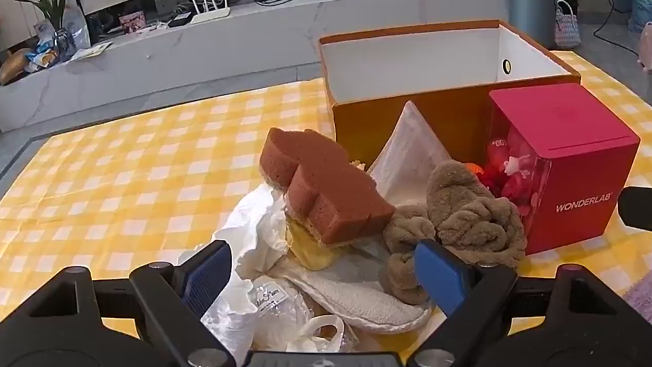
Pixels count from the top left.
If this photo were printed as a transparency, would the twisted brown towel at (x=480, y=228) appear on the left or right when viewed face-down?
A: left
B: right
A
Someone sees this photo directly on a screen. Which half, right or left, should they look at to find the twisted brown towel at (x=480, y=228)?
A: right
B: left
A
